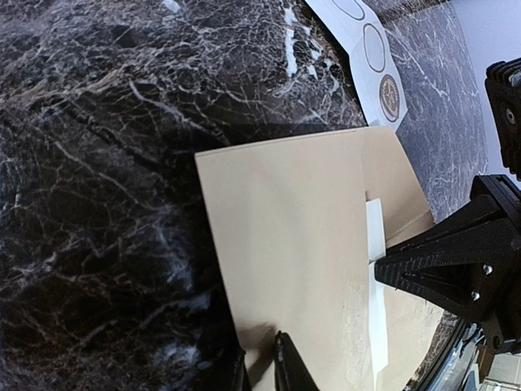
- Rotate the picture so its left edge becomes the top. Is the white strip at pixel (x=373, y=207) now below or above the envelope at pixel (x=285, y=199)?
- below
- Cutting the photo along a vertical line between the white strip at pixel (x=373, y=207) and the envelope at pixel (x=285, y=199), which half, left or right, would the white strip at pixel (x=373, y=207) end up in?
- right
